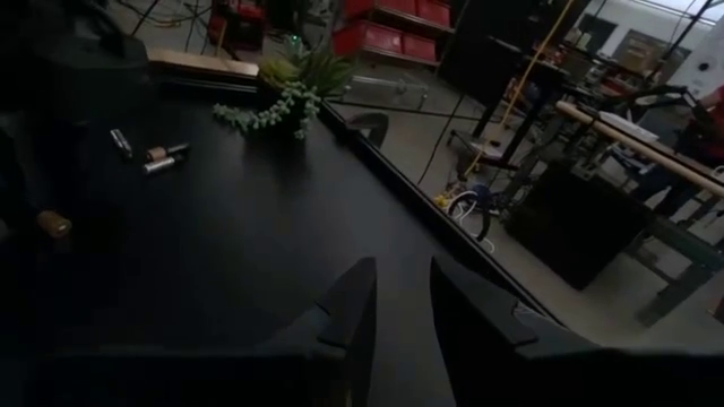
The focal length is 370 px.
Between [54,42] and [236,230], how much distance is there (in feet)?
0.609

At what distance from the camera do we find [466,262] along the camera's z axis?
0.439 metres

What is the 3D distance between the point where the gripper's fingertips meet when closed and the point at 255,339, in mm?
190

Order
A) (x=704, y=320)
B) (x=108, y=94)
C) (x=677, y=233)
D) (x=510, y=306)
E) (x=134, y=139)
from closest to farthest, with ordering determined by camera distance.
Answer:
(x=510, y=306) < (x=108, y=94) < (x=134, y=139) < (x=677, y=233) < (x=704, y=320)

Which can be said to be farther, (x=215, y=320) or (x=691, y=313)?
(x=691, y=313)

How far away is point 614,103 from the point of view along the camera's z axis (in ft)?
8.294

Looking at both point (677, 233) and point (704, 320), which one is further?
point (704, 320)

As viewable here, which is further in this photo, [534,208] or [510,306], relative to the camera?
[534,208]

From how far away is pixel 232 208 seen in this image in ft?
1.186

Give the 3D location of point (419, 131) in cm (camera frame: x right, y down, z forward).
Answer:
(49.2, -67.1, 335.7)

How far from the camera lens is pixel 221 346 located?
9.72 inches

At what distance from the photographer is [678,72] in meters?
3.346

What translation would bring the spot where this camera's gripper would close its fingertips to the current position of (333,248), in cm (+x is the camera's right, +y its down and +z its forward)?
(-4.3, 2.5, 26.3)

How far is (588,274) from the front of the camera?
213.7 centimetres

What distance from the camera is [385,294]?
0.346m

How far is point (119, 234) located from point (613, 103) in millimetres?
3035

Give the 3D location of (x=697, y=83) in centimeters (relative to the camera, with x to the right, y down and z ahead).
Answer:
(296.9, -109.3, 326.0)

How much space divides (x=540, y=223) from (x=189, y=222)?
2.318 m

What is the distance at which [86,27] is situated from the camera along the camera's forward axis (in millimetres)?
237

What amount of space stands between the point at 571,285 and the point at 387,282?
224.3 centimetres

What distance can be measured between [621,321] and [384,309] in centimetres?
235.0

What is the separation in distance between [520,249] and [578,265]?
32.9cm

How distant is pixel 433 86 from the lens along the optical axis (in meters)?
3.920

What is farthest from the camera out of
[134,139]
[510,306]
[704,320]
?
[704,320]

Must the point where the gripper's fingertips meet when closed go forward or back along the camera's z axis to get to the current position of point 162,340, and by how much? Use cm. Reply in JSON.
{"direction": "forward", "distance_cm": 12.5}

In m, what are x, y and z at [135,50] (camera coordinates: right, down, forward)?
(-0.150, -0.101, 0.238)

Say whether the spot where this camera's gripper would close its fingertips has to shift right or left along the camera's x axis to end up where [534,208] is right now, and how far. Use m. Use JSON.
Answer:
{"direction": "right", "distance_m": 1.049}
